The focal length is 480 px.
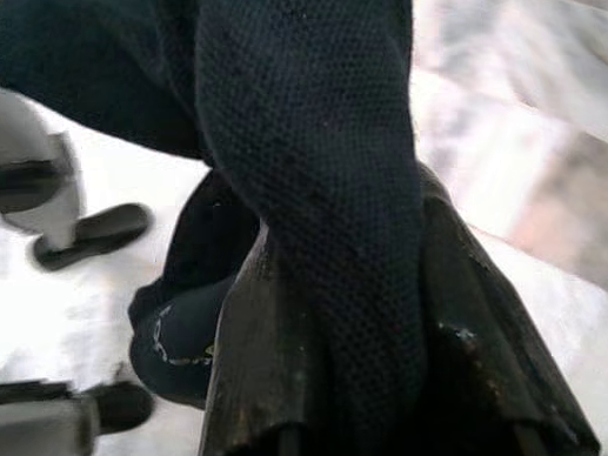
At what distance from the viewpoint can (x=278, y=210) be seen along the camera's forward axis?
0.06 meters

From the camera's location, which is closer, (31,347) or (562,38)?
(31,347)

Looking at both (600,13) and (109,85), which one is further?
(600,13)

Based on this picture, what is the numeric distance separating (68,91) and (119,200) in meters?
0.70

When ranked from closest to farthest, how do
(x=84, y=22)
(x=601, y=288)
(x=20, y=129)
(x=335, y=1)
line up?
(x=335, y=1)
(x=84, y=22)
(x=20, y=129)
(x=601, y=288)

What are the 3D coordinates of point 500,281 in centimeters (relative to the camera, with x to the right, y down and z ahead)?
(2.8, 0.7, 6.6)

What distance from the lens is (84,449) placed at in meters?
0.41

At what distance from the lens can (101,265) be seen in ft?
2.39

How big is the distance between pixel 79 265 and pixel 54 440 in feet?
1.33

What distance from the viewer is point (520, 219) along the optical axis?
0.86 meters

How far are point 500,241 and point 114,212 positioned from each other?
0.65 metres

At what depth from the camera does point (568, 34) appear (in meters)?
0.97

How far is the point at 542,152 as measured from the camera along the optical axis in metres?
0.90

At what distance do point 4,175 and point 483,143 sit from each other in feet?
2.54

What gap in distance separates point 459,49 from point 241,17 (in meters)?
0.98

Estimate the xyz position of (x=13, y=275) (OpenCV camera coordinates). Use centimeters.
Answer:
(-43.5, 7.1, 71.0)

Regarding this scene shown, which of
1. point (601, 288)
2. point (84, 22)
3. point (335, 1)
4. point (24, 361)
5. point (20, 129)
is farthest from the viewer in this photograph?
point (601, 288)

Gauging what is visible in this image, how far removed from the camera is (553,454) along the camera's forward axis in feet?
0.22

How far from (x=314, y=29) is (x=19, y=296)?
30.80 inches

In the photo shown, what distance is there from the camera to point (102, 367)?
0.69m

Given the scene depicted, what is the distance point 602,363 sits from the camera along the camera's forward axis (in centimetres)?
80.5

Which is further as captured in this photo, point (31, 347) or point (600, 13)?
point (600, 13)

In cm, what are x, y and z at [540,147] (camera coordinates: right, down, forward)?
(45.3, -15.4, 89.9)
